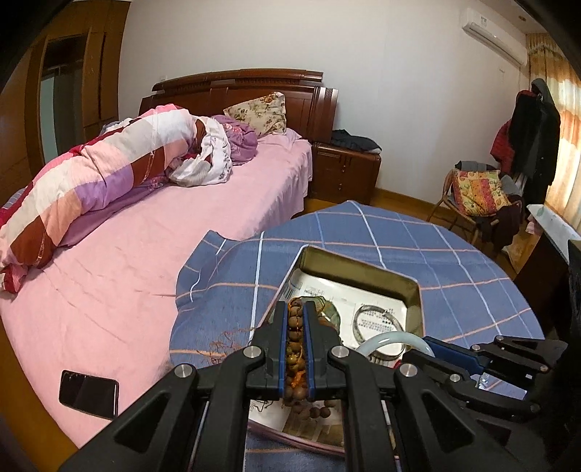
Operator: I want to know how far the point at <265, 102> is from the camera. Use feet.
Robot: 4.7 feet
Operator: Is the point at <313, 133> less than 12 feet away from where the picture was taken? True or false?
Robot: True
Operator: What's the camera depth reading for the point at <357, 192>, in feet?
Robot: 5.5 feet
